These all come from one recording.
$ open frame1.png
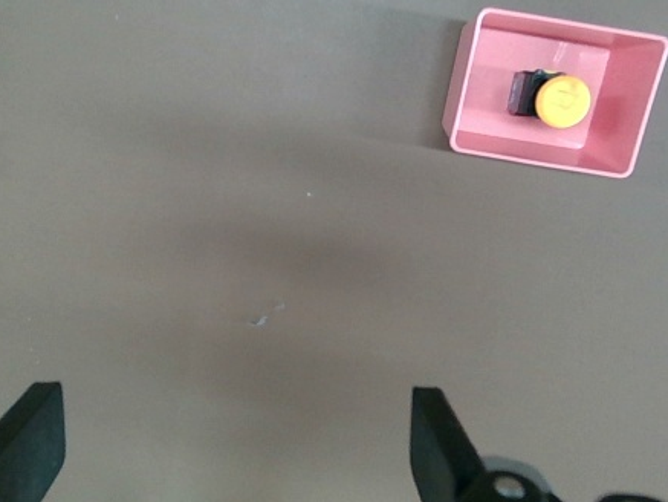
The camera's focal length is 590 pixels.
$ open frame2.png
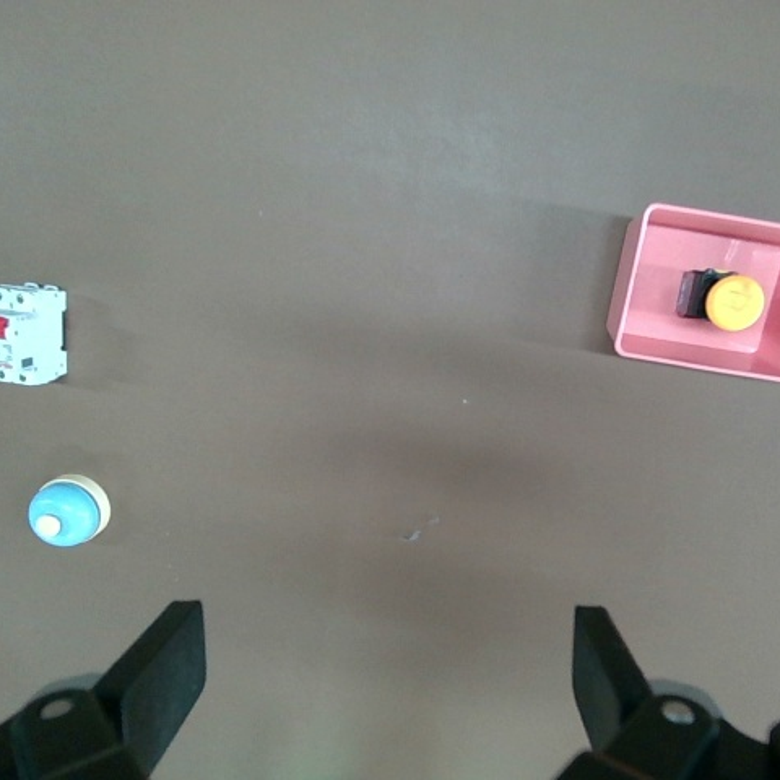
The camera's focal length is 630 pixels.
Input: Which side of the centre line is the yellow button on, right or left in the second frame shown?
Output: Right.
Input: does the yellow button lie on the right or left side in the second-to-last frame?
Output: Right.
